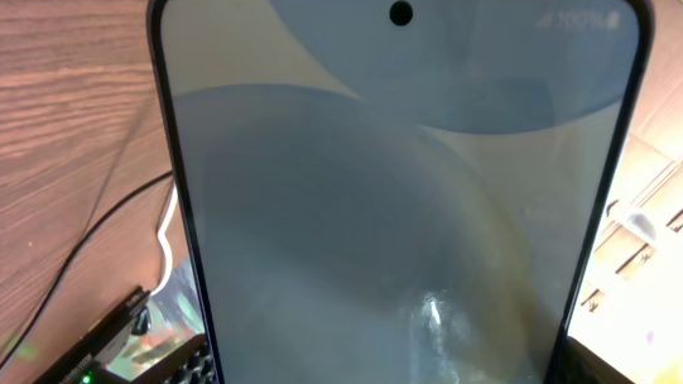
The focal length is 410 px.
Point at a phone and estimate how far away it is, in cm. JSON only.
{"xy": [398, 116], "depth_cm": 6.8}
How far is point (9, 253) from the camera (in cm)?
28.1
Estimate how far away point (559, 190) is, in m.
0.072
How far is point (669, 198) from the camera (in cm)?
84.8
